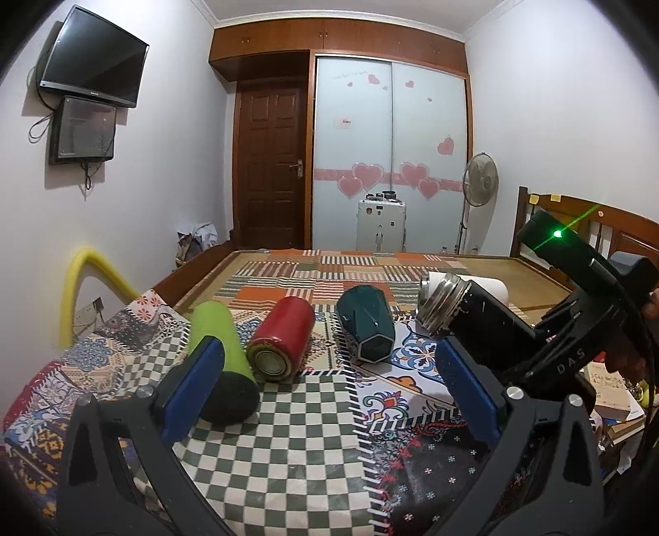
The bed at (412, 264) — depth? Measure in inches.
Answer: Roughly 49.8 inches
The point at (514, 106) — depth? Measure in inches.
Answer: Roughly 48.4 inches
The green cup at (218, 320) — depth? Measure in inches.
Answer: Roughly 10.4 inches
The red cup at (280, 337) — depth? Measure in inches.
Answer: Roughly 9.6 inches
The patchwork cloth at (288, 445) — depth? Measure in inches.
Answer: Roughly 6.7 inches
